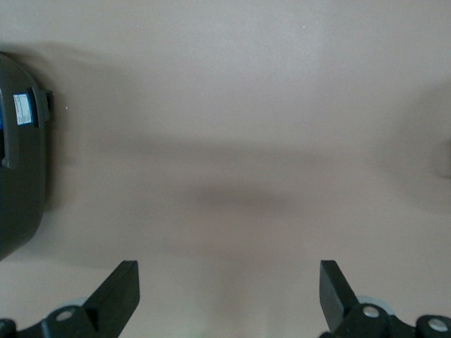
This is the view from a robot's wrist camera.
Q: Before grasping the large black rice cooker at pixel x=17, y=155, should you move the gripper right?
A: no
Q: Where is the large black rice cooker at pixel x=17, y=155 vertically relative to where my hand is pointing, in the wrist camera image in mm? Use a full sentence.
A: The up/down offset of the large black rice cooker at pixel x=17, y=155 from the tool axis, in the end effector's frame, is 32 mm up.
